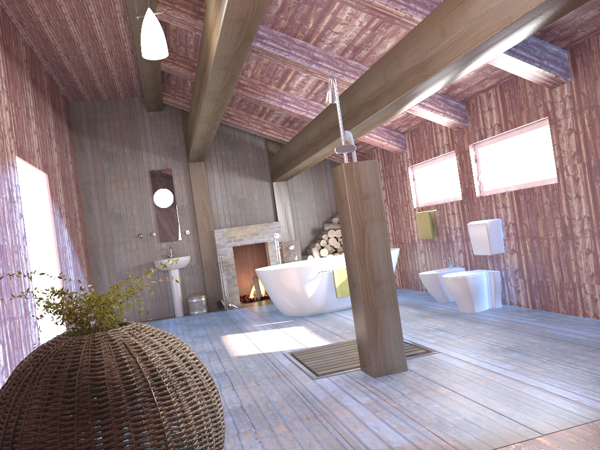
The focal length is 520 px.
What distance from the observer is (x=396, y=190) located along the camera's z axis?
303 inches

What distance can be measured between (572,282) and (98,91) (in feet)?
22.8

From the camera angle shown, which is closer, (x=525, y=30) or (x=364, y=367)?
(x=525, y=30)

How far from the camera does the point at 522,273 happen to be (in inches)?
202

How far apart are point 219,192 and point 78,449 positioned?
714 cm

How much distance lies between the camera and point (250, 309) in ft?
26.3

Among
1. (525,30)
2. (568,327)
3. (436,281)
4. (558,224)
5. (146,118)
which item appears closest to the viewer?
(525,30)

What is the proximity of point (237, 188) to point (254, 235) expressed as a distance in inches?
34.0

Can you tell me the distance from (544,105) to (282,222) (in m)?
5.13

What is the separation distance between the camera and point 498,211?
5.37 metres

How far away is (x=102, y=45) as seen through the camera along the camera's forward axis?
628cm

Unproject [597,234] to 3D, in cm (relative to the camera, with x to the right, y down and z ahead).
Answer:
(238, 7, 415)

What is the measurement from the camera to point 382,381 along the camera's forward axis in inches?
135

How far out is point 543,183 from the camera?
4.76m

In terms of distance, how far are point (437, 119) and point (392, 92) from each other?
178 cm

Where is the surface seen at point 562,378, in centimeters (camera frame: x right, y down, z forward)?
(151, 89, 300)

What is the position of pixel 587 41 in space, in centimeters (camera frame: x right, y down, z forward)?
(221, -141, 400)

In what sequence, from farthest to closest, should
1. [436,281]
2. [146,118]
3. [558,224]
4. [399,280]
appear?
[146,118] → [399,280] → [436,281] → [558,224]

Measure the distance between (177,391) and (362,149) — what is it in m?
6.88

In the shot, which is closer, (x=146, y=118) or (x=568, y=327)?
(x=568, y=327)

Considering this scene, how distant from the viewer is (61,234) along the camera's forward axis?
6.36 metres

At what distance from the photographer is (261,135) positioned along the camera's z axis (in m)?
8.43
